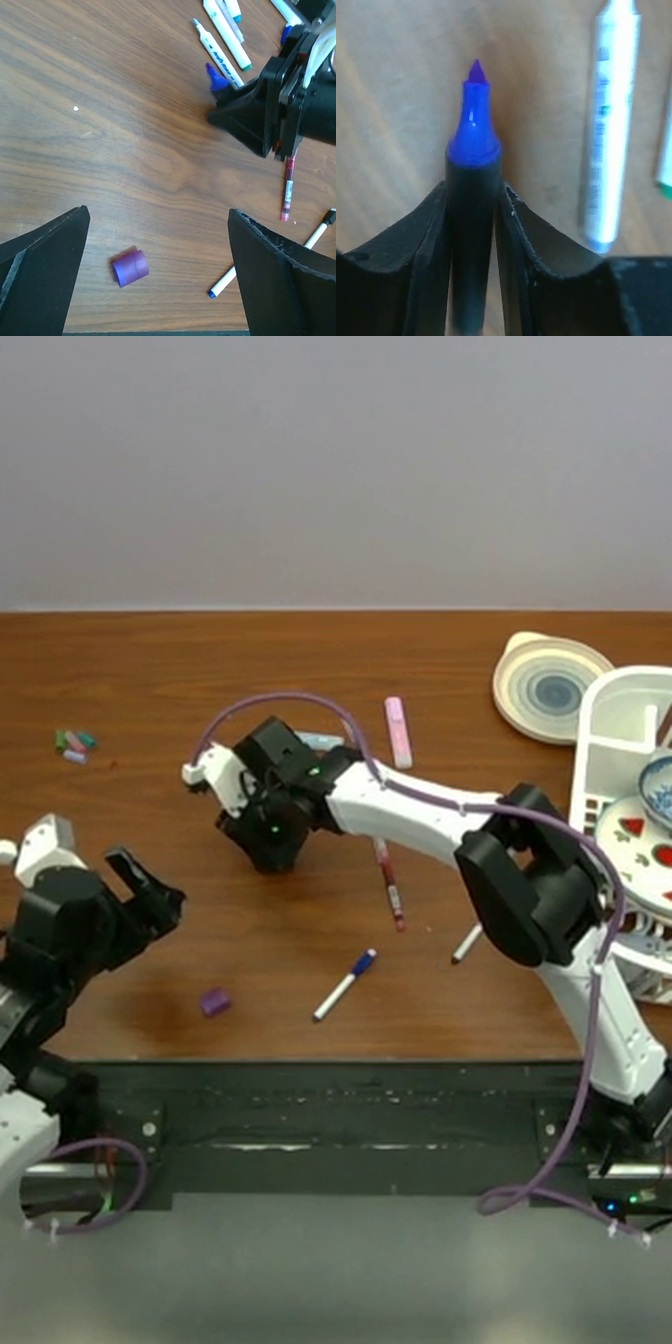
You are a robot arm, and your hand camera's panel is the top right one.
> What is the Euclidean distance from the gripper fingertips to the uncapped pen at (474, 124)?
5.0 centimeters
